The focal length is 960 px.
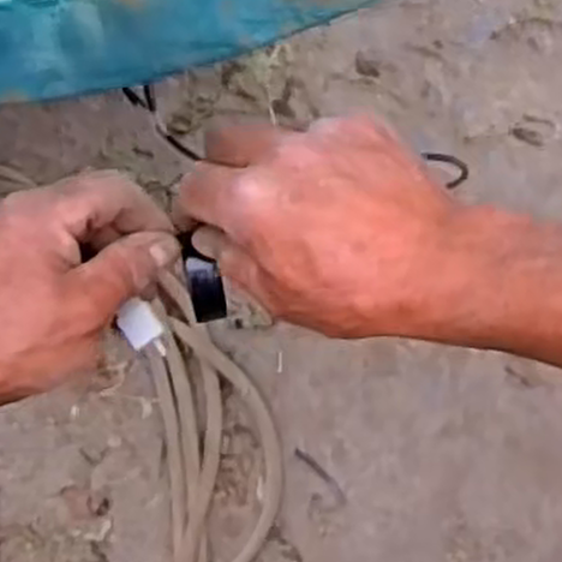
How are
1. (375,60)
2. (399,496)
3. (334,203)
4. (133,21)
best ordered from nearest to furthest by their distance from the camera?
(133,21), (334,203), (399,496), (375,60)

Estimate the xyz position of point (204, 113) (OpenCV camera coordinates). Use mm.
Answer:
(-59, -128, 760)

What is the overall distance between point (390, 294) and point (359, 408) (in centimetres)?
34.8

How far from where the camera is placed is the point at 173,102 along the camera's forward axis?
0.762 m

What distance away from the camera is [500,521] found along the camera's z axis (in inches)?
26.59

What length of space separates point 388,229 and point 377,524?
35.3 centimetres

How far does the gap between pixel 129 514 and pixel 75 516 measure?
4.2cm

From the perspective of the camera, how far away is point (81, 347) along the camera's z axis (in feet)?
1.336

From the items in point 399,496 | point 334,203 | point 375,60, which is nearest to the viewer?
point 334,203

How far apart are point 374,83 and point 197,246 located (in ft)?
1.131

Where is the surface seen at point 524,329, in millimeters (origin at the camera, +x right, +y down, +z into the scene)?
(87, 18, 346)

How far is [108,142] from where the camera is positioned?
75.9cm

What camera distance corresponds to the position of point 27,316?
1.281 feet

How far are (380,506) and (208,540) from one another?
0.127 meters

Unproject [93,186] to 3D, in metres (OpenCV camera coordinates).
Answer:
(-0.083, -0.041, 0.430)

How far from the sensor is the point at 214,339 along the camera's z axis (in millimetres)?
720

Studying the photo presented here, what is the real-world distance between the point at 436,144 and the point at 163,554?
362 millimetres

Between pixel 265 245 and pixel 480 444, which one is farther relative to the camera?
pixel 480 444

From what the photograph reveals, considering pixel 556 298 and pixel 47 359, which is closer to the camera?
pixel 556 298

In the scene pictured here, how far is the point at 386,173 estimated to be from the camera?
0.395m

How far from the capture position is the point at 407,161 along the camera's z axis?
0.399 metres

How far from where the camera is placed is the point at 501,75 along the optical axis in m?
0.737
